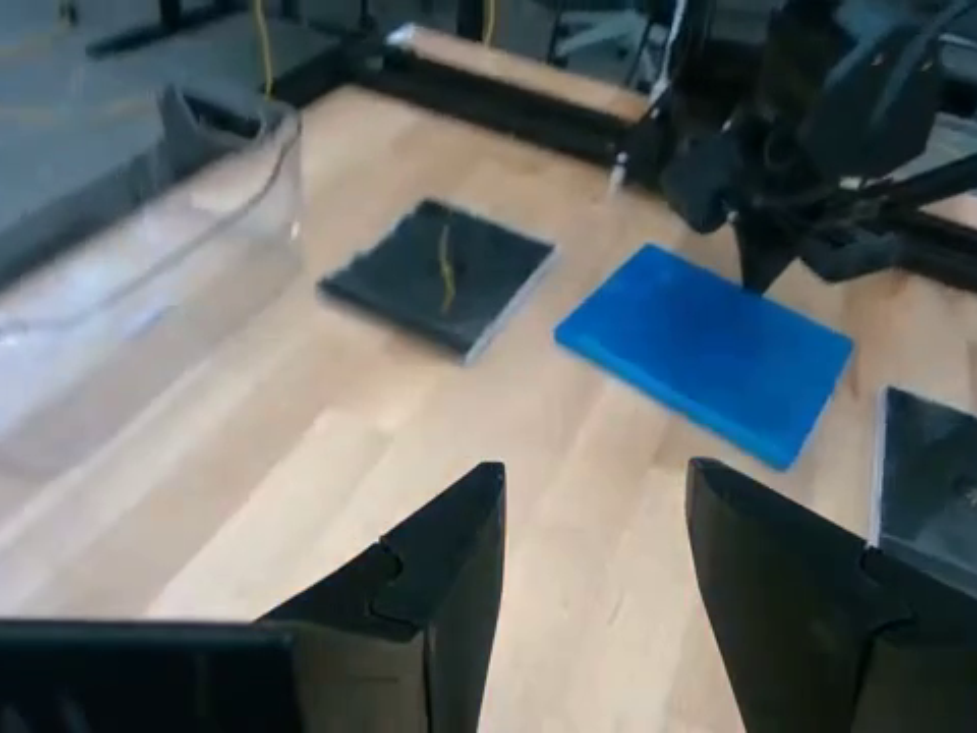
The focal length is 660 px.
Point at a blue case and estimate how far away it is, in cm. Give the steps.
Location: (709, 351)
Edges: (602, 283), (823, 410)
Size in pixels = sqrt((823 - 602)**2 + (410 - 283)**2) = 255 px
Physical size ~ 18.0 cm
Depth = focal length * physical size / size in pixels = 660 * 18.0 / 255 = 46.6 cm
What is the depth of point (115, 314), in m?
0.34
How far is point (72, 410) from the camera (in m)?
0.38
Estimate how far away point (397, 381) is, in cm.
42.3
